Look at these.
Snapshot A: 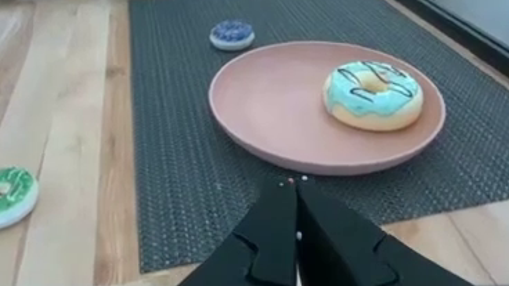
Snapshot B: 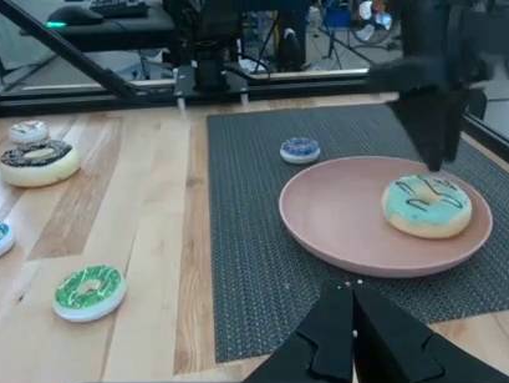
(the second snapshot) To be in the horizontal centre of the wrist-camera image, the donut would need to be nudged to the left.
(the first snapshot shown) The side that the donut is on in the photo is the right.
